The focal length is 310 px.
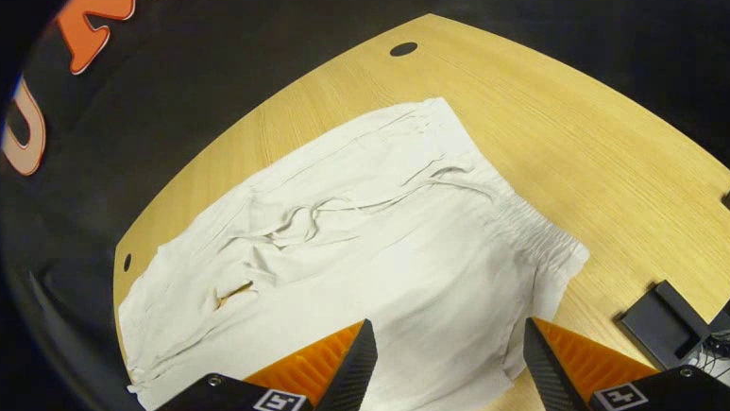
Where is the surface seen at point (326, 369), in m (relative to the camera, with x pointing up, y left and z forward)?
(-0.073, 0.020, 0.104)

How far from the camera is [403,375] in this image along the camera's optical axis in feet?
0.687

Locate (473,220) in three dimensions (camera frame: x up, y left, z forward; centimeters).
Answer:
(-1.6, -9.6, 25.6)

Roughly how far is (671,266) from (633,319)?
0.243ft

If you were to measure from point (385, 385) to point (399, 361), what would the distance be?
2.8cm

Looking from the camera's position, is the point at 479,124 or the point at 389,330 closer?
the point at 389,330

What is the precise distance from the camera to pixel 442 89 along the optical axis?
15.23 inches

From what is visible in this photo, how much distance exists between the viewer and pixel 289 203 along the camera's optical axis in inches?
14.88

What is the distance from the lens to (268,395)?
77 mm

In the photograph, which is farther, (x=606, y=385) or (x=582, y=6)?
(x=582, y=6)

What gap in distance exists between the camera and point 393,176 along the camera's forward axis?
32.5 centimetres

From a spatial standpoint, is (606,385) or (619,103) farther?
(619,103)

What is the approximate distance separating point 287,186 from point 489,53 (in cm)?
38.5

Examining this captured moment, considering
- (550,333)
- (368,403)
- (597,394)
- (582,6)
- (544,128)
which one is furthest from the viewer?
(582,6)

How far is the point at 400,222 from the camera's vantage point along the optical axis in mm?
288

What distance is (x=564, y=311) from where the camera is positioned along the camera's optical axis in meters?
0.187

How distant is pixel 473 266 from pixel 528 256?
0.047m

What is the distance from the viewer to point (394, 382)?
20.9 cm

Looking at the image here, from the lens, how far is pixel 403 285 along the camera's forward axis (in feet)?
0.827

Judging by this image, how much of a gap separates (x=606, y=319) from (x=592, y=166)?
173 mm

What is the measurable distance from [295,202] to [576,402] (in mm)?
357

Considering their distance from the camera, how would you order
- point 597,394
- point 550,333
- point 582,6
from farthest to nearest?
1. point 582,6
2. point 550,333
3. point 597,394

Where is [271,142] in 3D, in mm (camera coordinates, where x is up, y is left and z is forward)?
(117, 163, 488)
